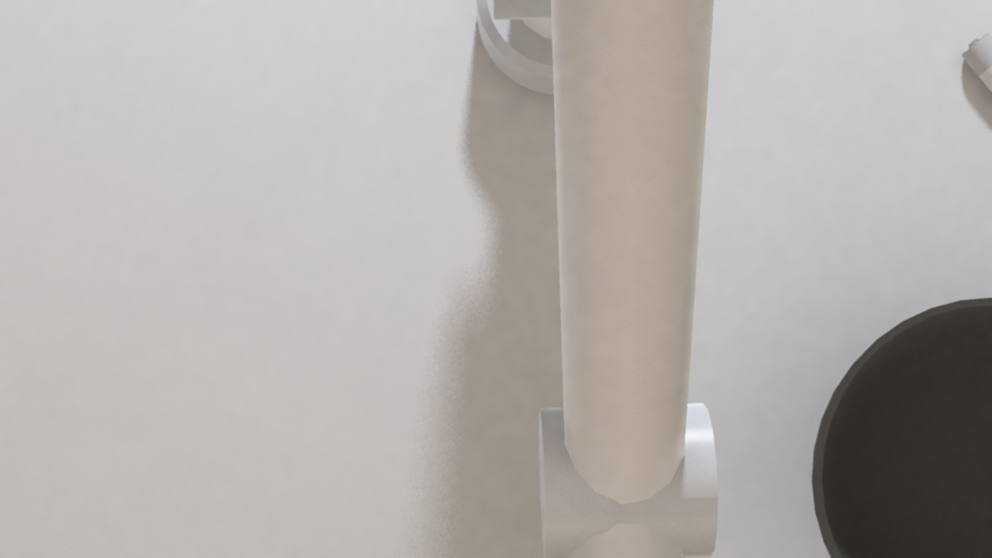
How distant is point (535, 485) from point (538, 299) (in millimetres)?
78

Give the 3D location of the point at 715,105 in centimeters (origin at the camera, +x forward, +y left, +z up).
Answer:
(68.1, -9.5, 7.5)

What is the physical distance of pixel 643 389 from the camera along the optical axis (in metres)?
0.494

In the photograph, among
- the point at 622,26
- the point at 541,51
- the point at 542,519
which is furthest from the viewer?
the point at 541,51

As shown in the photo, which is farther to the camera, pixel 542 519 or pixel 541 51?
pixel 541 51

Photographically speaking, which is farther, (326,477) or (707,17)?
(326,477)

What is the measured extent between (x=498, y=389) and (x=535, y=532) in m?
0.062

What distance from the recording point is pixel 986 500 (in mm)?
656

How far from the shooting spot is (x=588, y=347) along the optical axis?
485 mm

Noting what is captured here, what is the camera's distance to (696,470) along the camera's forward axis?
54.2 centimetres

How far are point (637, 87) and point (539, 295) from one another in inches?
10.85

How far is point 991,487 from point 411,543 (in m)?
0.242

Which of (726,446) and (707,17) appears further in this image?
(726,446)

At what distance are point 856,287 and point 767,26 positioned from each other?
0.393ft

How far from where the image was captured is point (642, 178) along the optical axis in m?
0.425

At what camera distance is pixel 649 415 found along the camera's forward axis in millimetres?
505

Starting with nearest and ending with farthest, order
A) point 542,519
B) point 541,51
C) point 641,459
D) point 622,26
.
point 622,26 → point 641,459 → point 542,519 → point 541,51

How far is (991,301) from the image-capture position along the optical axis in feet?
1.997

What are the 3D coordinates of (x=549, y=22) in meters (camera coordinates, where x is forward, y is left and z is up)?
(0.626, -0.021, 0.102)

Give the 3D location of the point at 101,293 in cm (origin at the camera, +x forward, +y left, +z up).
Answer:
(66.9, 16.8, -0.6)

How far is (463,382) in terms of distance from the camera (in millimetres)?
665

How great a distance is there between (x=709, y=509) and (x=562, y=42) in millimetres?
204

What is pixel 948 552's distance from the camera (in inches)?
25.69
